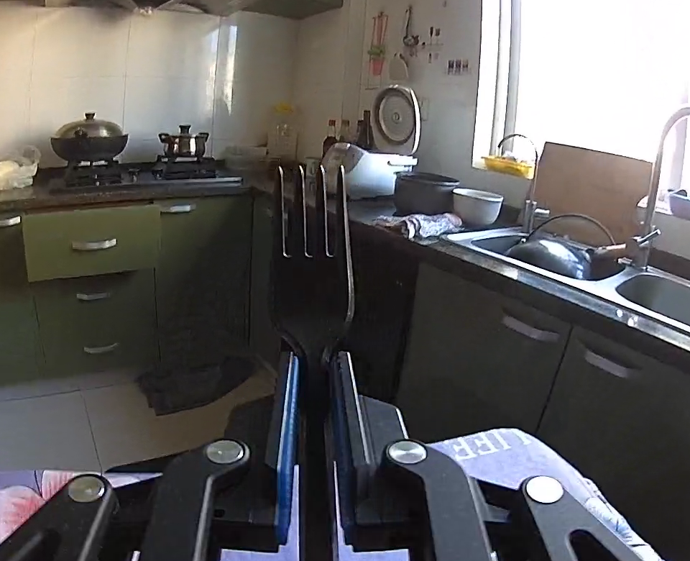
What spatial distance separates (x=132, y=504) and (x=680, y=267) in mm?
1264

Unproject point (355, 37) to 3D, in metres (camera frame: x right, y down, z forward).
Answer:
(0.063, -1.103, 1.800)

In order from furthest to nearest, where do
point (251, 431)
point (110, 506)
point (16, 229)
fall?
point (16, 229) → point (251, 431) → point (110, 506)

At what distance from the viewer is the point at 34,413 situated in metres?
1.285

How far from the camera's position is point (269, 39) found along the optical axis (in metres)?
2.017

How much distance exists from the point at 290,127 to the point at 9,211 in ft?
4.703

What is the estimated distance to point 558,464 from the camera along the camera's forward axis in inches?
16.53

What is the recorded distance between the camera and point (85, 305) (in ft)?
4.509

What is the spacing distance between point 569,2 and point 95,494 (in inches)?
65.40

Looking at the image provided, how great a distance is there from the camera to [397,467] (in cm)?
7.6

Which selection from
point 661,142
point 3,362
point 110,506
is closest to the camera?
point 110,506

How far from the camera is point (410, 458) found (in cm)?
7.8

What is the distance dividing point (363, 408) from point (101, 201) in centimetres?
145.8

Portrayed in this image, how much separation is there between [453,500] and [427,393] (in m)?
1.000

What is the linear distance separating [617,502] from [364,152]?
120.0cm

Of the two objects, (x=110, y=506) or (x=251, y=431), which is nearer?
(x=110, y=506)

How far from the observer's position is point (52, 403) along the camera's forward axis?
1.365 metres

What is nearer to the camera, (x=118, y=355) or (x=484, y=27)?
(x=484, y=27)

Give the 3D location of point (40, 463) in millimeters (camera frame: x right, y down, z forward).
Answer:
(-954, 604, 1078)

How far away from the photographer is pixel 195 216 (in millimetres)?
1517

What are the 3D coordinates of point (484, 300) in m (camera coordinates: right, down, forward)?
(0.278, 0.042, 0.854)

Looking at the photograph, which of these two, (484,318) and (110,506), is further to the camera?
(484,318)

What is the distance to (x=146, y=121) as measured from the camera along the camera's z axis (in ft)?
5.878
